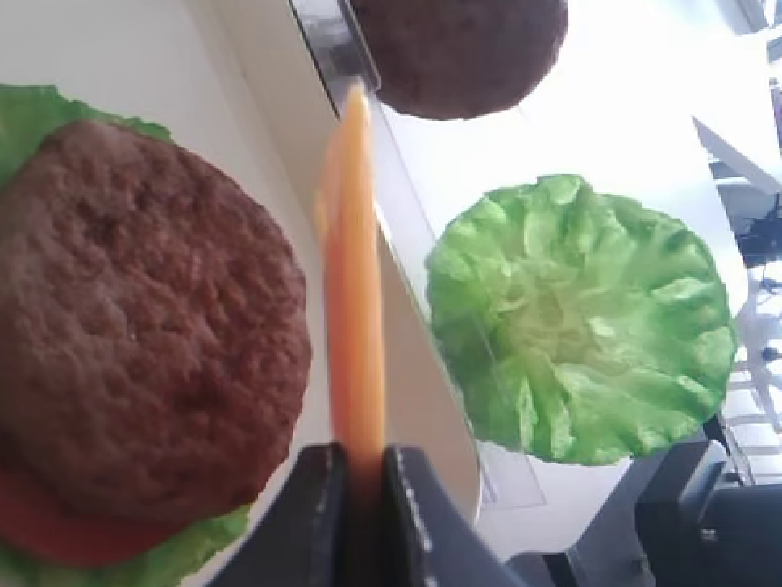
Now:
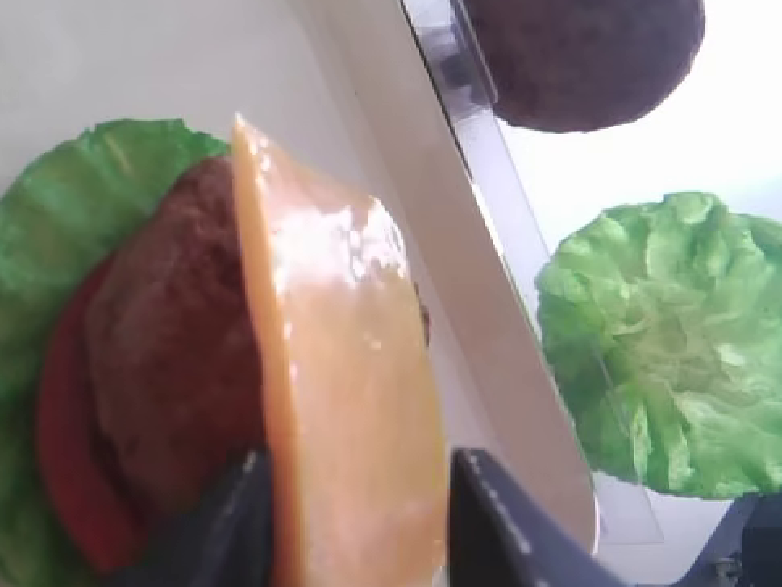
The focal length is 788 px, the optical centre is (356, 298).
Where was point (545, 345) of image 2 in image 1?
[434, 323]
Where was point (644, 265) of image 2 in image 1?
[522, 244]
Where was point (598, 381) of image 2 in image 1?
[483, 356]
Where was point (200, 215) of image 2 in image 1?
[64, 172]
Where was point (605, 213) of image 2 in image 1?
[486, 196]
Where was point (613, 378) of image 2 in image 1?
[496, 353]
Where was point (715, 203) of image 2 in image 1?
[582, 185]
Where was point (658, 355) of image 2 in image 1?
[538, 329]
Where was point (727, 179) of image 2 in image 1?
[619, 176]
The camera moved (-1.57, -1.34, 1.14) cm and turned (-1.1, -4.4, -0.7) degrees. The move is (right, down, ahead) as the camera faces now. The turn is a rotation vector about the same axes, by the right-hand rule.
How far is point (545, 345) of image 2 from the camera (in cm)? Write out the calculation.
Match in image 1: (434, 323)
Lens distortion: small
Without the rotation = (434, 323) rotated by (1.1, 4.4, 0.7) degrees = (495, 309)
Shift in x = 495 - 545 = -50 px
Pixels from centre = 495 - 356 = 139 px
Depth = (focal length * move right - pixels from centre * move ahead) / shift = (788 * (-1.57) - 139 * 1.14) / (-50) = (-1237.16 - 158.46) / (-50) = -1395.62 / (-50) = 27.9 cm
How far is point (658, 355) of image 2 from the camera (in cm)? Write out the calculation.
Match in image 1: (538, 329)
Lens distortion: small
Without the rotation = (538, 329) rotated by (1.1, 4.4, 0.7) degrees = (603, 317)
Shift in x = 603 - 658 = -55 px
Pixels from centre = 603 - 356 = 247 px
Depth = (focal length * move right - pixels from centre * move ahead) / shift = (788 * (-1.57) - 247 * 1.14) / (-55) = (-1237.16 - 281.58) / (-55) = -1518.74 / (-55) = 27.6 cm
